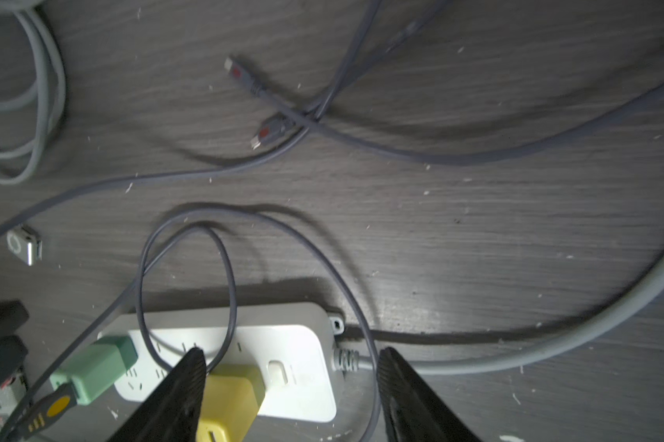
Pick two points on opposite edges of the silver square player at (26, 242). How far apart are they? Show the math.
True size ~ 3.6 cm
Opposite edges: (15, 255), (36, 232)
Size in pixels = sqrt((36 - 15)**2 + (255 - 232)**2) = 31 px
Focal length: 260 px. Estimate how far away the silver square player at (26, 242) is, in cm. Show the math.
Depth = focal length * true size / size in pixels = 260 * 3.6 / 31 = 30.2 cm
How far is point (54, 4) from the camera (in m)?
0.212
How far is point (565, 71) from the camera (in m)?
0.124
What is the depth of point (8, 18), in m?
0.228
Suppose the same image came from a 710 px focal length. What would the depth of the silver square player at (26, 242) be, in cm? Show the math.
Depth = focal length * true size / size in pixels = 710 * 3.6 / 31 = 82.5 cm
